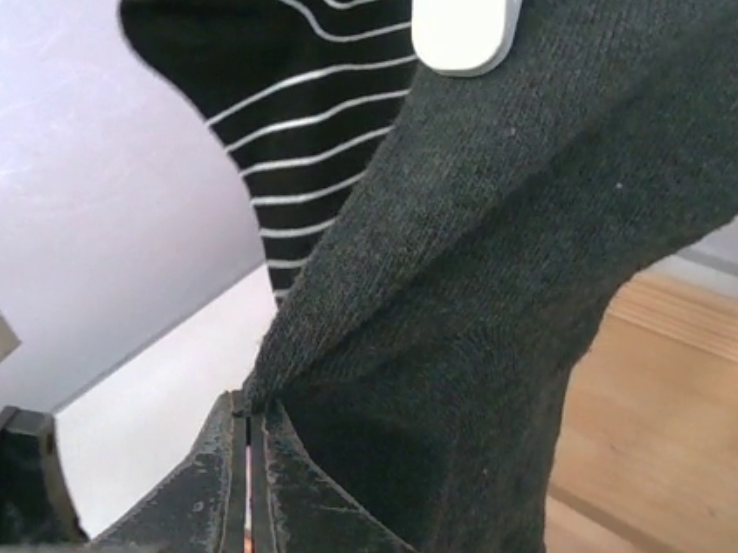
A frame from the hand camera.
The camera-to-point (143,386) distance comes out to 678 mm.
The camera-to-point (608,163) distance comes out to 146 mm.
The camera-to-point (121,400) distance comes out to 665 mm.
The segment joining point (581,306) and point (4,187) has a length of 594 mm.
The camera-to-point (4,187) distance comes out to 626 mm.
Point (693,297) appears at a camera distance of 634 mm.
